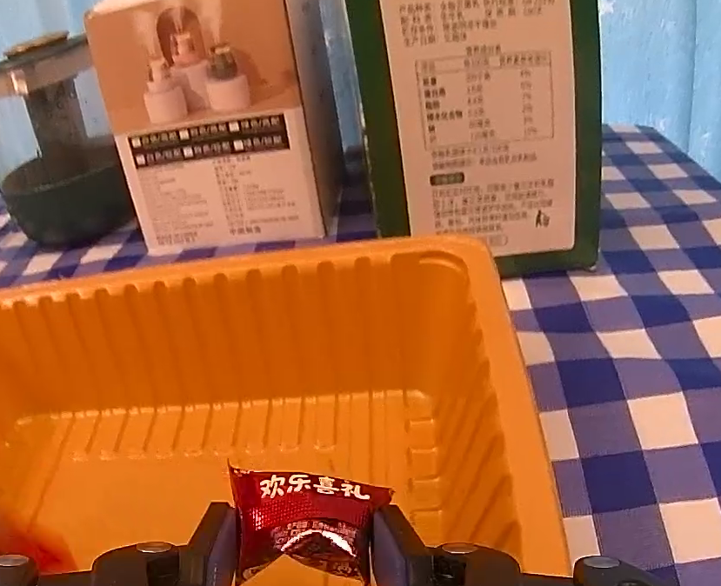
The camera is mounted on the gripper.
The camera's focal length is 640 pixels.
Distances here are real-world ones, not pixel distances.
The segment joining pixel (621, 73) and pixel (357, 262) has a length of 441 millimeters.
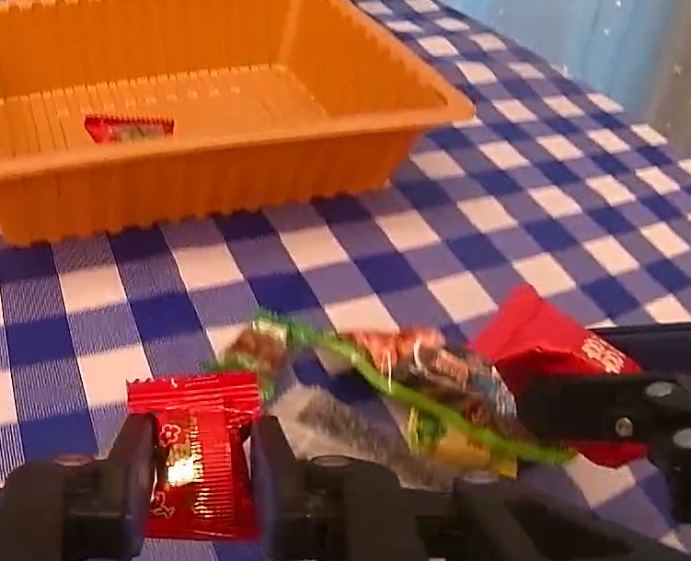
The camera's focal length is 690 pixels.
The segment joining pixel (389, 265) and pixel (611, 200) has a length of 187 millimeters.
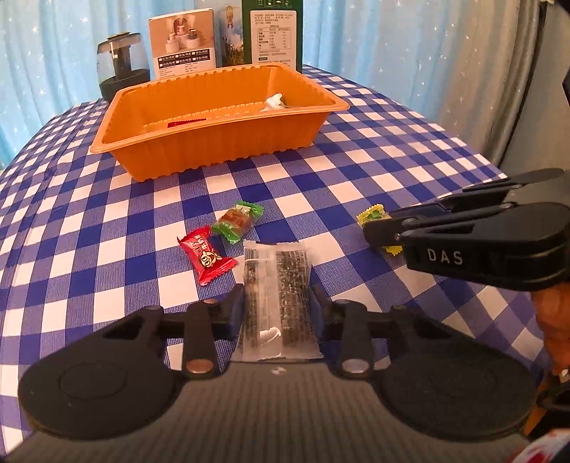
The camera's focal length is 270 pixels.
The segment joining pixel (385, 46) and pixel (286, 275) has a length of 918 millimeters.
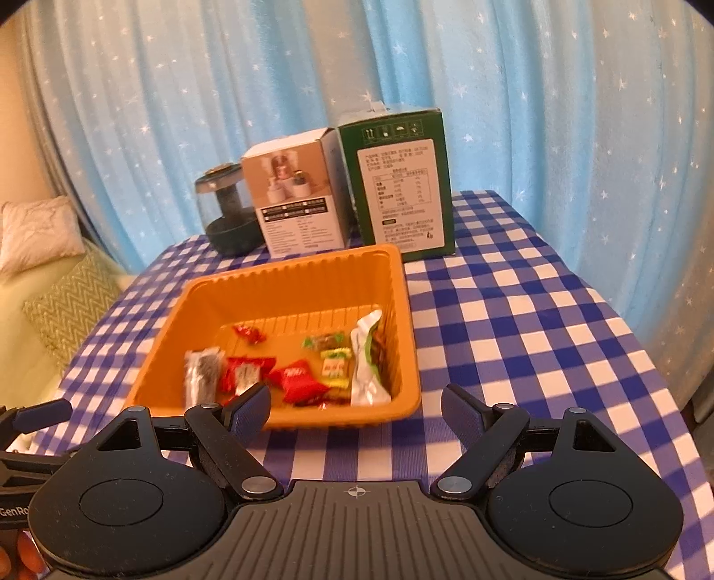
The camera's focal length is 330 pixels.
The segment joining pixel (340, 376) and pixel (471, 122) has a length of 568 millimeters.
